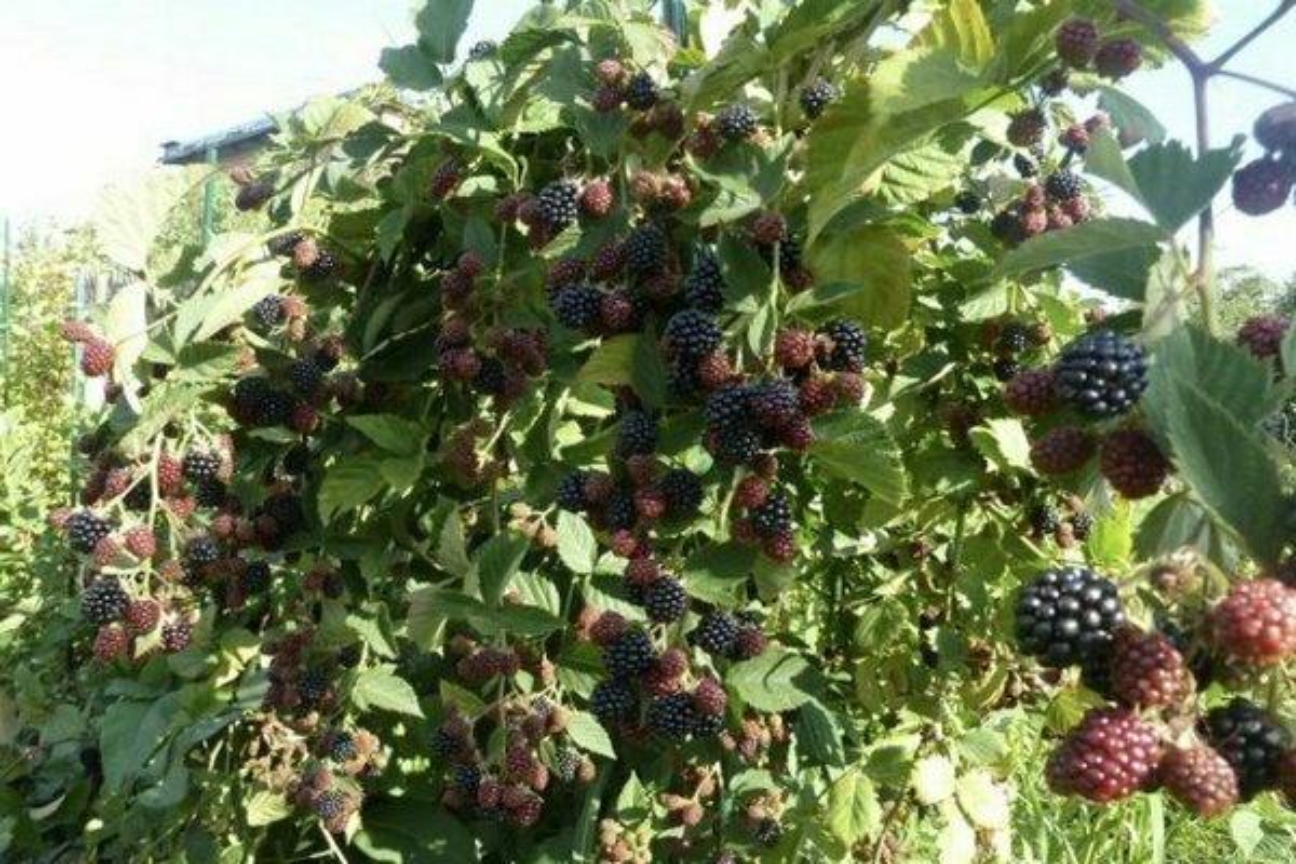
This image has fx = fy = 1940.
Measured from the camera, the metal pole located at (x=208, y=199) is 11.3 ft away.
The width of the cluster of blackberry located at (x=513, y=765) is 0.3 ft.
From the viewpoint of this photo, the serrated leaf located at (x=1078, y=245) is 3.1 ft away.
